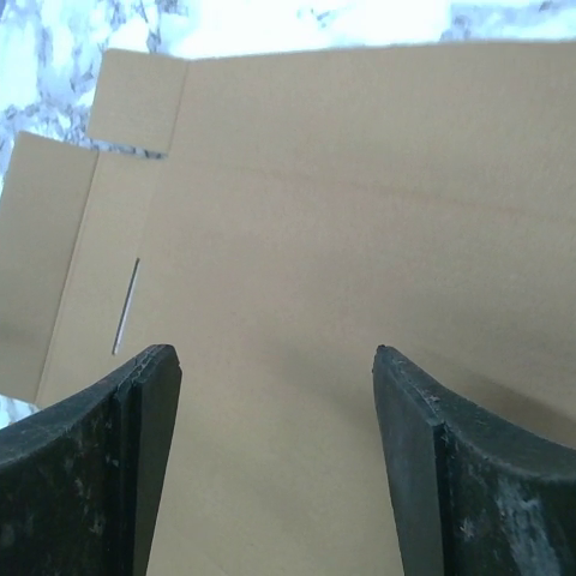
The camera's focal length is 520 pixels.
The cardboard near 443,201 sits 9.4 cm from the gripper's fingertips.
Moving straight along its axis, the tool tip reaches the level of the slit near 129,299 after 11.5 cm.
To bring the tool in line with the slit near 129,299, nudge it left.
